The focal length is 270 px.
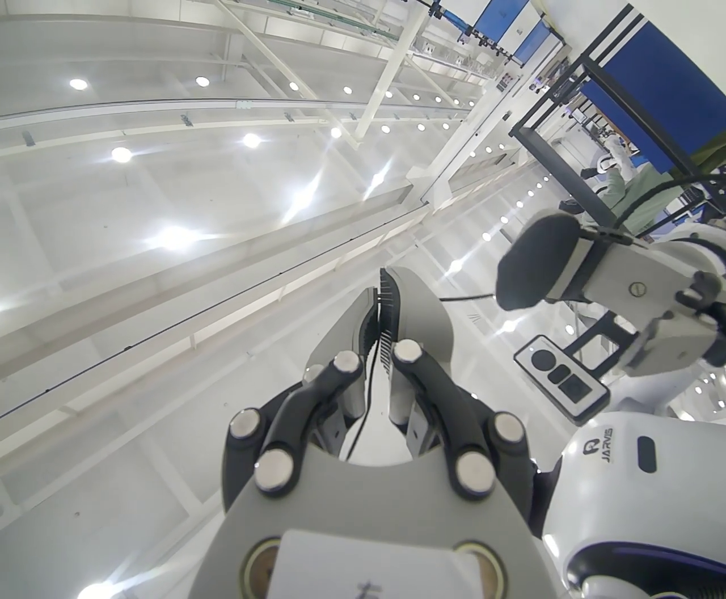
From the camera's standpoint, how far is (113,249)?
2.796 meters

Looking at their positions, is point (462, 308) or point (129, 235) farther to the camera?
point (462, 308)

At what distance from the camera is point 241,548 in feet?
0.149

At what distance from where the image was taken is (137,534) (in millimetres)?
2557

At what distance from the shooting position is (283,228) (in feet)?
13.359

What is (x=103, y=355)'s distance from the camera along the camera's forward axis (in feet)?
9.485

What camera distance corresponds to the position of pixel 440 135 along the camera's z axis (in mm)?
6208

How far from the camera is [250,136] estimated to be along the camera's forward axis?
13.104 feet

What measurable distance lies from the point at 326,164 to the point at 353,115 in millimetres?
1123

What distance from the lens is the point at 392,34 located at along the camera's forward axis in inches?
185.96

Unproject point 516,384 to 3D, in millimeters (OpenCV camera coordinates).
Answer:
(2380, 1661, 4380)

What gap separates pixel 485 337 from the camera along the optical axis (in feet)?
15.255

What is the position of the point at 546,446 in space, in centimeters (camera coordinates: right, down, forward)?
(271.2, 255.1, 404.4)

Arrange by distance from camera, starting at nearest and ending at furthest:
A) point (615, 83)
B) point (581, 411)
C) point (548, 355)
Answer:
1. point (581, 411)
2. point (548, 355)
3. point (615, 83)

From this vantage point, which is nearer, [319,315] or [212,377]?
[212,377]

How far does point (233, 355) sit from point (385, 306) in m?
4.341

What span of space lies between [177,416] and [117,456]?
2.524 ft

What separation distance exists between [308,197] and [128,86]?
2689 millimetres

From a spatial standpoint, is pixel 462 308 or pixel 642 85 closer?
pixel 642 85

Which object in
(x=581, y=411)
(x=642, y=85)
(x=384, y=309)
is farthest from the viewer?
(x=642, y=85)

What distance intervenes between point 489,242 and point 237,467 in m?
6.402

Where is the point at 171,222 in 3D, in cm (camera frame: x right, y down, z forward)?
(-248.8, -75.1, 320.3)

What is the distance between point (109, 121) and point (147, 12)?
1517 millimetres
